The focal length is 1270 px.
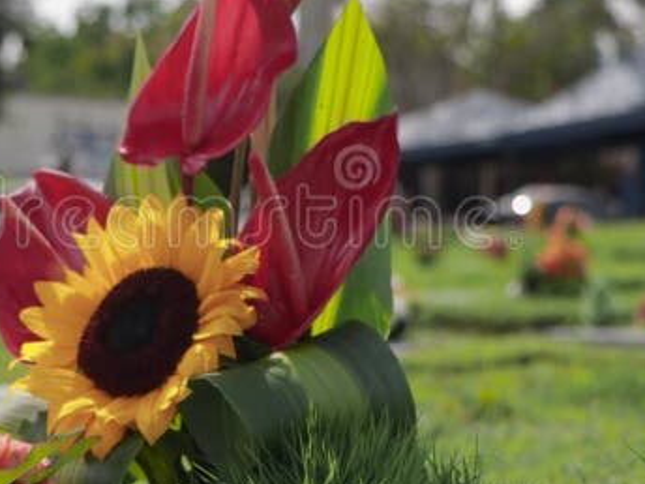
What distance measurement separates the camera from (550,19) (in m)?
36.7

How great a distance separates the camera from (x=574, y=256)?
10.4m

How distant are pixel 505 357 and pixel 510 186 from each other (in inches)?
1053

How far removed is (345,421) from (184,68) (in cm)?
65

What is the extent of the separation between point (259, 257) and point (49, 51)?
53238 millimetres

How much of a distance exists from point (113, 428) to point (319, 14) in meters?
3.14

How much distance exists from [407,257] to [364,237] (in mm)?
13749

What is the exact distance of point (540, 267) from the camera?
407 inches

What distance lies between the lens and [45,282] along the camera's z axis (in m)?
2.25

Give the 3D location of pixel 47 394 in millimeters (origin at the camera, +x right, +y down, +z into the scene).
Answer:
(-458, 255, 2095)

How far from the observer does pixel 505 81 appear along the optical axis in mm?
40868

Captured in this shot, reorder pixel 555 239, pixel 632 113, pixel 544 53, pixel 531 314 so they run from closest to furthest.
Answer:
pixel 531 314 → pixel 555 239 → pixel 632 113 → pixel 544 53

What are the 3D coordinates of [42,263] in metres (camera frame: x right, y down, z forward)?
(-0.53, 0.04, 2.36)

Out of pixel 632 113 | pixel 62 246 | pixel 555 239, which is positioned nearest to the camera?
pixel 62 246

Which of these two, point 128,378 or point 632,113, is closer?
point 128,378

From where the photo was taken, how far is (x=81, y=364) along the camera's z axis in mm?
2106

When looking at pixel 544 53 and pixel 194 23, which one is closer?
pixel 194 23

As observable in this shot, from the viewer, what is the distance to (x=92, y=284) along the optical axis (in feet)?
7.02

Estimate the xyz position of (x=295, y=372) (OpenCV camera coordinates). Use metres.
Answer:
(-0.04, 0.21, 2.03)

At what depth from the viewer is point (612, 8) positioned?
36.6 m

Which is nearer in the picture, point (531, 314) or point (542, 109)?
point (531, 314)

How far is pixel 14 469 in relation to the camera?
76.6 inches

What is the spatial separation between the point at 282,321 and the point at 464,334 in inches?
253
